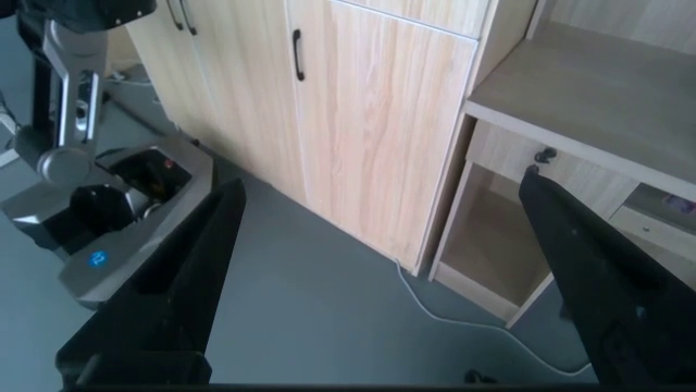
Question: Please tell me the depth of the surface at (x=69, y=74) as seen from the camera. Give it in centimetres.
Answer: About 71.1 cm

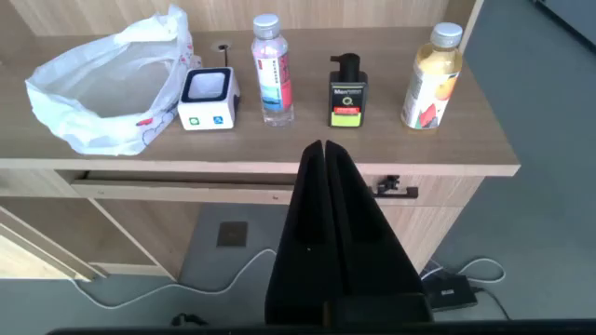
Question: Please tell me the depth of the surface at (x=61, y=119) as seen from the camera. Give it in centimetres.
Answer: About 46.4 cm

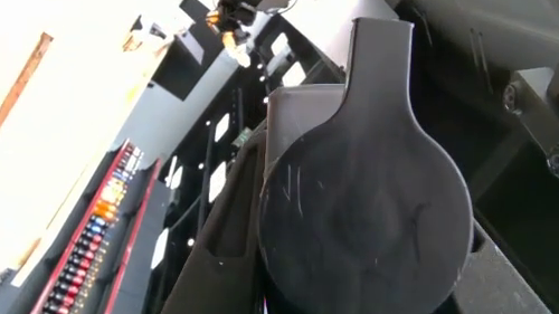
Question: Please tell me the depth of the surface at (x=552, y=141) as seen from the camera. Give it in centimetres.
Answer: About 21.6 cm

